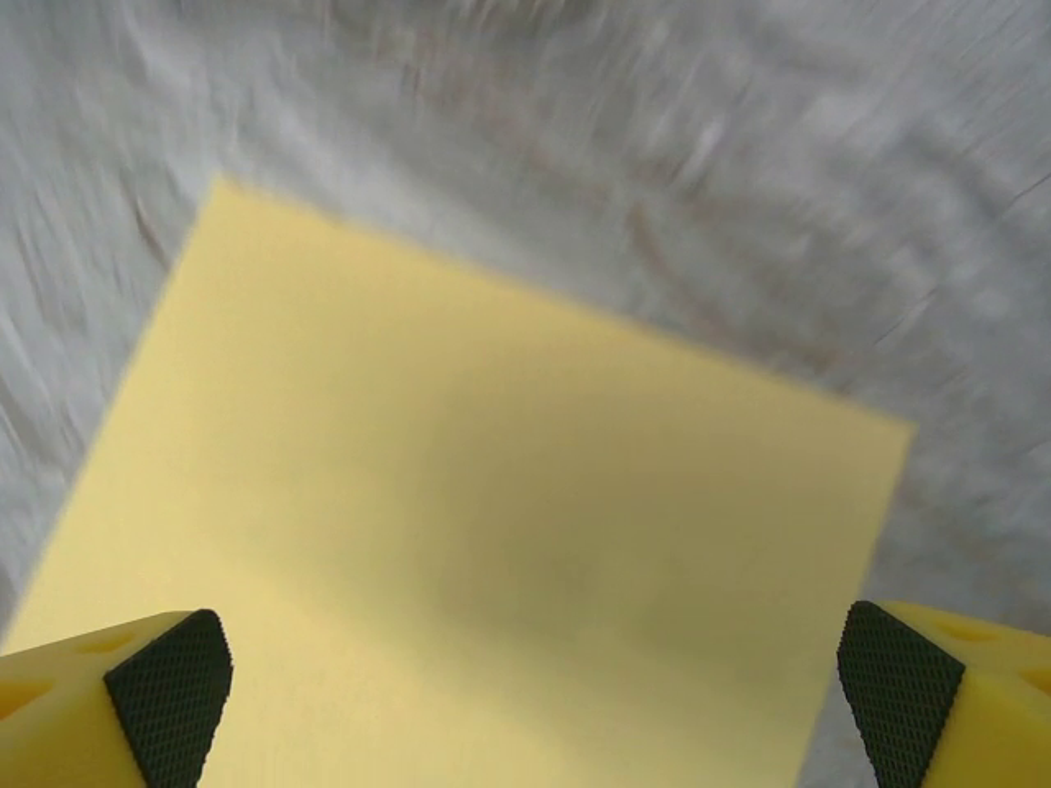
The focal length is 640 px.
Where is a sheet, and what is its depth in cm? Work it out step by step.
Location: (493, 509)
Opposite edges: (98, 443), (822, 700)
Size in the image = √((822 − 98)² + (700 − 443)²) = 768 px
Real size ≈ 18.9 cm
Distance from the camera = focal length × real size / size in the image = 640 × 18.9 / 768 = 15.8 cm
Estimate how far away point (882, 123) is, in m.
0.161
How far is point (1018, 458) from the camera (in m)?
0.148
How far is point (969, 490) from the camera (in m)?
0.148
